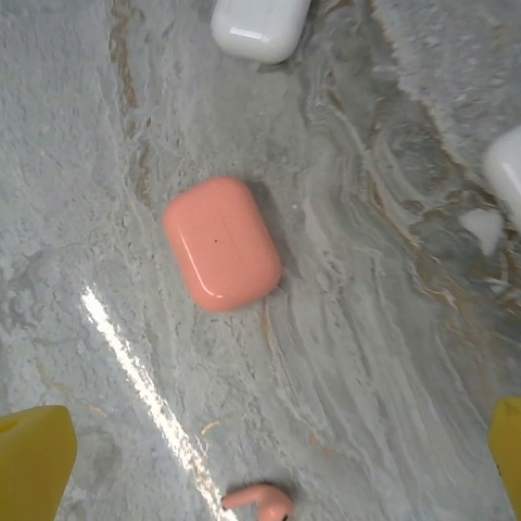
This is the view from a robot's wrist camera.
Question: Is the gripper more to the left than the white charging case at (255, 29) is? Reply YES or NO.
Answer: NO

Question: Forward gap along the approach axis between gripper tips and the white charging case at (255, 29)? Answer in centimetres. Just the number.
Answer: 15.8

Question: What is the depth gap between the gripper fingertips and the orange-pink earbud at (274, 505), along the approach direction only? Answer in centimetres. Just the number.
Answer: 4.8

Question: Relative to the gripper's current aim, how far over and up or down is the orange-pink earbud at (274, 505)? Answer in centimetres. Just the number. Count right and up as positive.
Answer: (-0.3, -10.2)

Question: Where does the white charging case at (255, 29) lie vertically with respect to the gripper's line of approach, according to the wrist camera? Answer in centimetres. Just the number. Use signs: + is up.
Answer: +8.3

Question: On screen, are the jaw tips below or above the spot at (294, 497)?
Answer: above

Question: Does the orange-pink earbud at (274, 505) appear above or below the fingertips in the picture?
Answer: below

